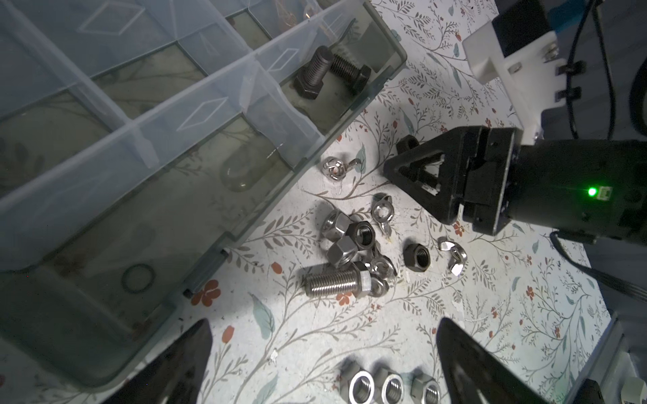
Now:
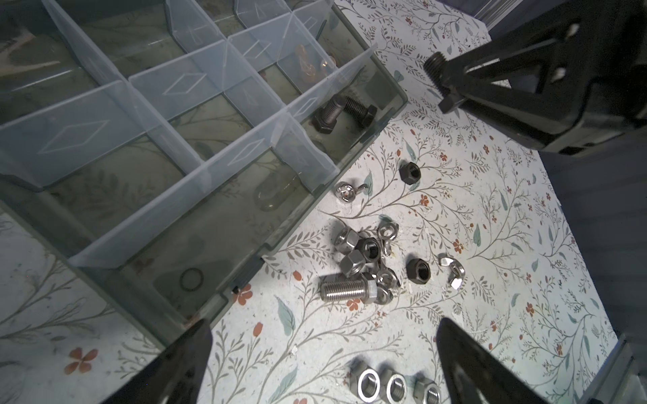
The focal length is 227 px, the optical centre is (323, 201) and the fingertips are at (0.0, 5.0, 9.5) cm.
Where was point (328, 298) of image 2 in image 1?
[314, 292]
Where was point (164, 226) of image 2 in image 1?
[96, 211]
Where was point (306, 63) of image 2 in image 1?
[285, 9]
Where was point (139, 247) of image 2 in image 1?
[60, 240]
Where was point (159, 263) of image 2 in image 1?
[92, 260]
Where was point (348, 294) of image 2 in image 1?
[338, 287]
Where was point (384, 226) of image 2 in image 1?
[379, 204]
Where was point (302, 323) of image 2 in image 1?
[283, 323]
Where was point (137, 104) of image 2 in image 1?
[33, 40]
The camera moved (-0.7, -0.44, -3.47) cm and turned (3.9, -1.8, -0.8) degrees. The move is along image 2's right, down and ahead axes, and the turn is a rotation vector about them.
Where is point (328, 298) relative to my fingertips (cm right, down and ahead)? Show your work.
Same point in image 1: (314, 292)
Lens distortion: small, but non-square pixels can throw off triangulation
Depth by eye ~ 19.4 cm
Right of the camera ~ 0.5 cm
Down from the camera ~ 7.7 cm
From the fingertips = (right, down, depth) - fingertips = (0.5, 7.7, 19.4) - (0.0, 5.0, 9.5) = (0.5, 2.7, 9.9) cm
Between the fingers? no
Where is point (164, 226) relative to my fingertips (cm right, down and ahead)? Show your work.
Same point in image 1: (96, 211)
Lens distortion: small
With the camera's turn undone = (96, 211) rotated by (-3.9, 1.8, 0.8) degrees = (109, 223)
Disparity in x = 109 - 164 = -55 px
Pixels from centre = 109 - 323 = -214 px
Depth = (focal length * move right - pixels from centre * move ahead) / disparity = (227 * (-0.7) - (-214) * (-3.47)) / (-55) = (-158.9 - 742.58) / (-55) = -901.48 / (-55) = 16.4 cm
Right of the camera = (x - centre x) * depth / focal length = (164 - 323) * 16.4 / 227 = -11.5 cm
Down from the camera = (y - centre y) * depth / focal length = (226 - 201) * 16.4 / 227 = 1.8 cm
From the fingertips = (right, down, depth) - fingertips = (-11.5, 1.8, 16.4) - (0.0, 5.0, 9.5) = (-11.5, -3.2, 6.9) cm
Between the fingers? no
